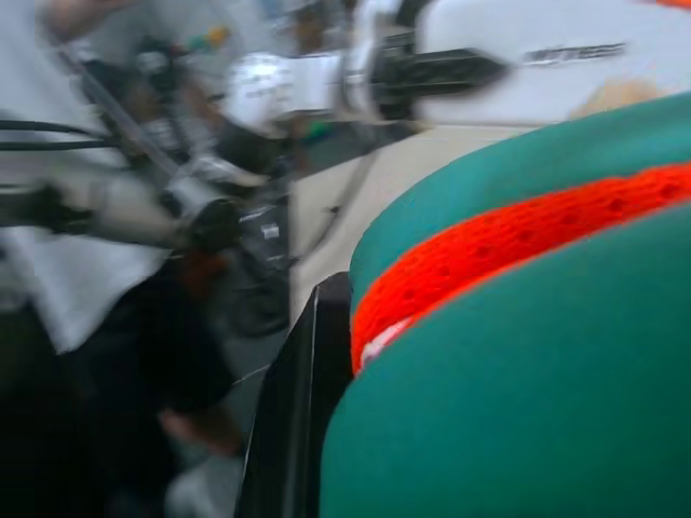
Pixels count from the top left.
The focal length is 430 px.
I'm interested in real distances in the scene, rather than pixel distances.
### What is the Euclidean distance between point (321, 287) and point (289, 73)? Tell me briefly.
Roughly 0.285 m.

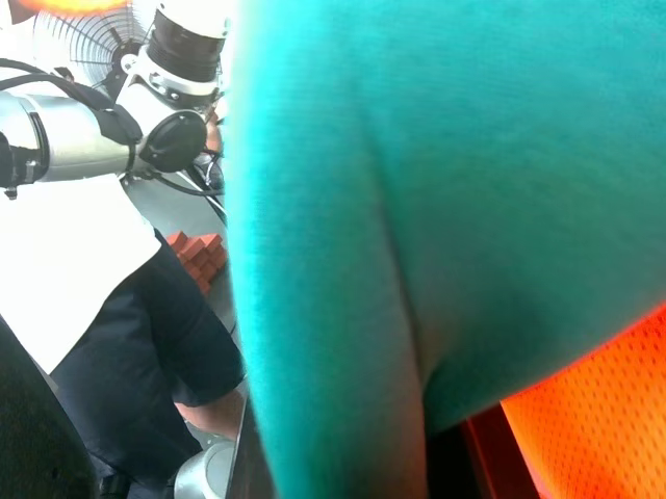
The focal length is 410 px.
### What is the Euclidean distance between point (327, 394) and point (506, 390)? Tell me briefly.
Roughly 0.028 m.

